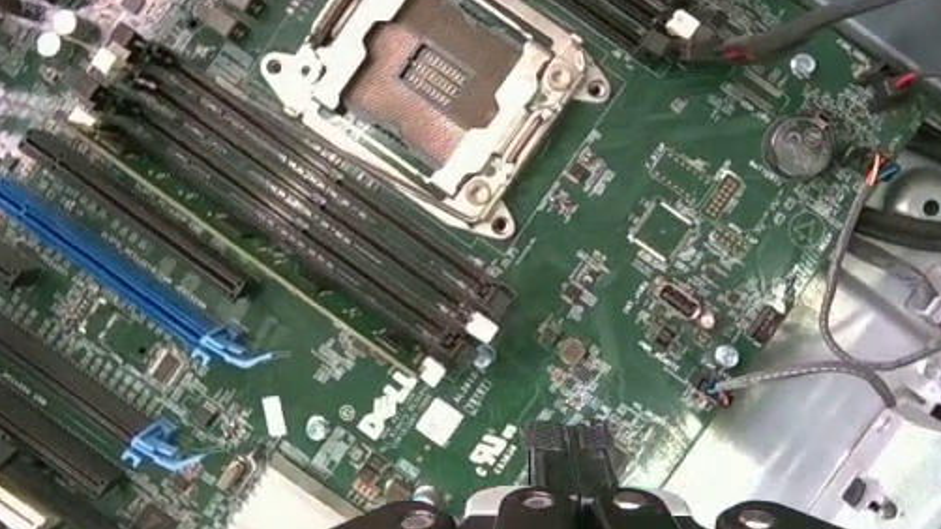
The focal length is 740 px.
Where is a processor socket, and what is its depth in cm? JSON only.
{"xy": [426, 70], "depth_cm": 24.9}
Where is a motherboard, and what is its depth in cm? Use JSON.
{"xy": [338, 186], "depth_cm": 24.7}
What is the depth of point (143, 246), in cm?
25.3
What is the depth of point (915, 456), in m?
0.169
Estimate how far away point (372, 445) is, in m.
0.252
